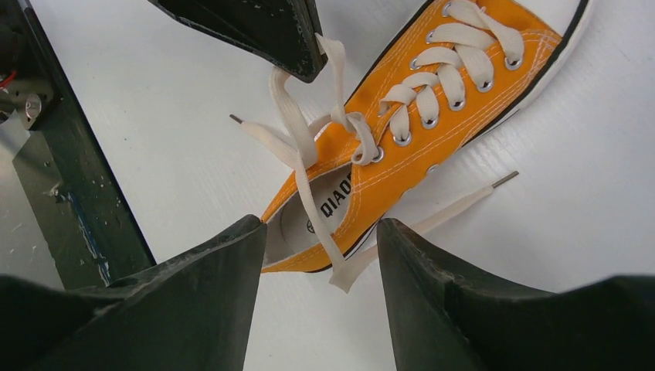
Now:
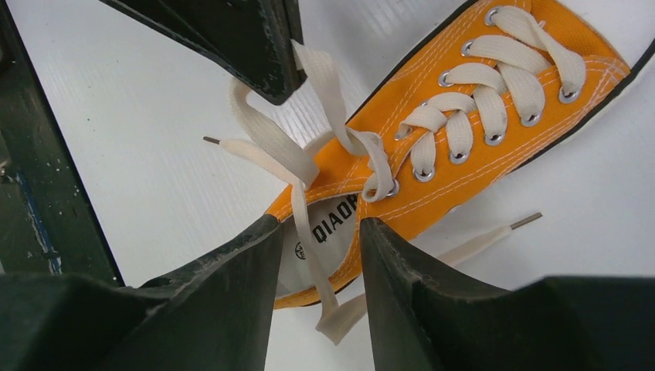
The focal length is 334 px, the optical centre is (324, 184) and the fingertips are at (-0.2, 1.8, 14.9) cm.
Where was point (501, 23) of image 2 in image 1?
[454, 13]
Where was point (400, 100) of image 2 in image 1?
[381, 84]
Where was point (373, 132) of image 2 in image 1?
[359, 112]
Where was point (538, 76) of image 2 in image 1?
[486, 51]
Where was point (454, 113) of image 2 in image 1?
[422, 88]
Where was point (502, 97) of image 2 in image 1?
[459, 70]
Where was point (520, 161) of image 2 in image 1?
[483, 122]
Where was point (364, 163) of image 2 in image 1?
[354, 137]
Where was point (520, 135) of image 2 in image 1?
[478, 100]
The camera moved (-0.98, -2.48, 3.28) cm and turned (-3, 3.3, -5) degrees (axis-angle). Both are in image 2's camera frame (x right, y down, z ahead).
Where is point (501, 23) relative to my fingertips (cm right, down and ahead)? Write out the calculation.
Same point in image 1: (454, 13)
Lens distortion: small
Corrected for the turn = (454, 13) rotated by (3, -3.3, 5) degrees = (451, 6)
Parallax in x = 451 - 501 = -50 px
Pixels from centre = 451 - 324 = 127 px
Depth = (focal length × move right - pixels from centre × move ahead) / parallax = (334 × (-0.98) - 127 × 3.28) / (-50) = (-327.32 - 416.56) / (-50) = -743.88 / (-50) = 14.9 cm
Right of the camera ≈ 8.0 cm
Down from the camera ≈ -7.3 cm
From the fingertips = (right, down, depth) - fingertips = (8.0, -7.3, 14.9) - (-0.2, 1.8, 14.9) = (8.2, -9.1, 0.0) cm
Would the fingertips close on that exact spot? no
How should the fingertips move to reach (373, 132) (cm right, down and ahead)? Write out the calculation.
Same point in image 1: (359, 112)
Lens distortion: small
Corrected for the turn = (359, 112) rotated by (3, -3.3, 5) degrees = (347, 96)
Parallax in y = 96 - 132 = -36 px
Pixels from centre = 96 - 184 = -88 px
Depth = (focal length × move down - pixels from centre × move ahead) / parallax = (334 × (-2.48) - (-88) × 3.28) / (-36) = (-828.32 - (-288.64)) / (-36) = -539.68 / (-36) = 15.0 cm
Right of the camera = (x - centre x) × depth / focal length = (373 - 324) × 15.0 / 334 = 2.2 cm
Down from the camera = (y - centre y) × depth / focal length = (132 - 184) × 15.0 / 334 = -2.3 cm
From the fingertips = (right, down, depth) - fingertips = (2.2, -2.3, 15.0) - (-0.2, 1.8, 14.9) = (2.4, -4.1, 0.1) cm
Would the fingertips close on that exact spot? no
